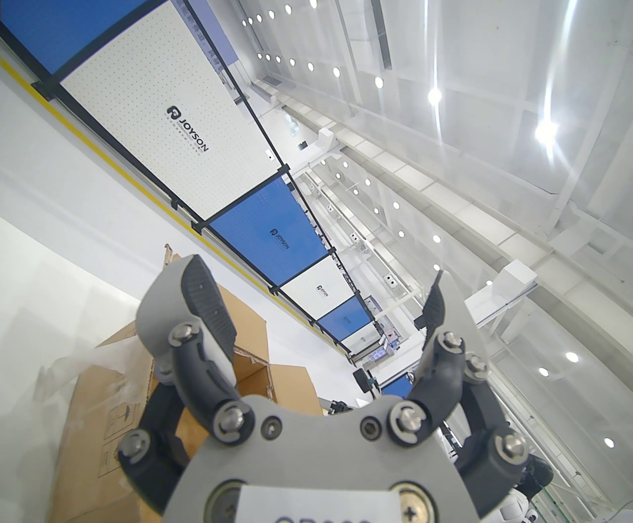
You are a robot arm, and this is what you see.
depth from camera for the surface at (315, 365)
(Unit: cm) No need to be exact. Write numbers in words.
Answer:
Three hundred forty-four centimetres
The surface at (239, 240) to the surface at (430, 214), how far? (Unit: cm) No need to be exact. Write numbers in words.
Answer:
Six hundred twenty-eight centimetres
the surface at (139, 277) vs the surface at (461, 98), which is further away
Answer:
The surface at (461, 98)
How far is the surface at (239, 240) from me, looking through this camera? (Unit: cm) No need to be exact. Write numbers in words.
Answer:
Two hundred eighty-three centimetres
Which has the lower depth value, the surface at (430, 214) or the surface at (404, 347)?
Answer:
The surface at (404, 347)
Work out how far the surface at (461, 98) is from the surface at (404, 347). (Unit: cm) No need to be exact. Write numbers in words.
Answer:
Six hundred eleven centimetres
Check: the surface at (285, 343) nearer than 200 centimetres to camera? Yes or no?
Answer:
No
